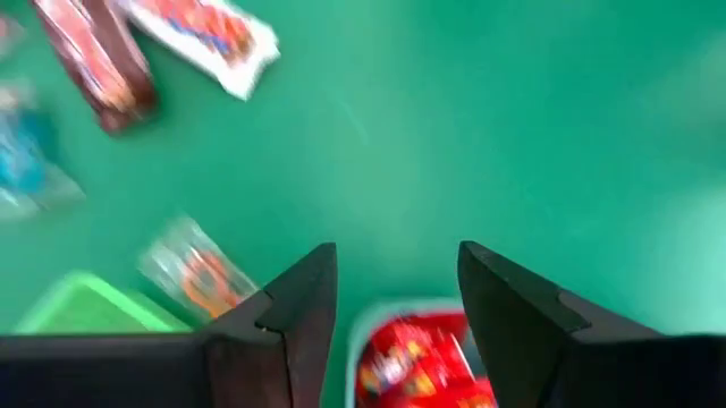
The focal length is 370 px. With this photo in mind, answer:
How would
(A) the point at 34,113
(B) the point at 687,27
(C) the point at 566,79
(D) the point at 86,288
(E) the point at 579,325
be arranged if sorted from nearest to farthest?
(E) the point at 579,325 < (D) the point at 86,288 < (A) the point at 34,113 < (C) the point at 566,79 < (B) the point at 687,27

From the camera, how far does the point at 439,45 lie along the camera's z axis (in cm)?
24.7

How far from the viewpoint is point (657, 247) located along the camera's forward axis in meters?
0.267

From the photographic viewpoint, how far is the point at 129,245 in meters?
0.202

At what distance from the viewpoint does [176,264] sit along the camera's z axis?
0.204 meters

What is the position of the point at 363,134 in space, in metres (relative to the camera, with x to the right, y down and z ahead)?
(0.001, -0.043, 0.232)

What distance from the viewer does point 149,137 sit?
0.208m

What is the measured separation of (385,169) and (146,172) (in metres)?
0.138

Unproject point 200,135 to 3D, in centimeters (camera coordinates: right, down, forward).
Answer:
(-9.4, -3.9, 21.3)

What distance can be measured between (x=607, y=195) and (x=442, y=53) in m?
0.154

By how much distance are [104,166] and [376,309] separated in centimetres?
17.3

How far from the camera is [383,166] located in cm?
23.3

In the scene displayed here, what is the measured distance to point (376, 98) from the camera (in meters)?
0.235

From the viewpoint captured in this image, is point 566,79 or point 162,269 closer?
point 162,269

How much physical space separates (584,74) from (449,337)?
0.212 m

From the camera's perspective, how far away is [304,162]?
0.223 m

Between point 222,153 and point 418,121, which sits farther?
point 418,121

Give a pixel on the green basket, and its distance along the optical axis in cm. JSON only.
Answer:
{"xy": [79, 306], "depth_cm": 15.1}
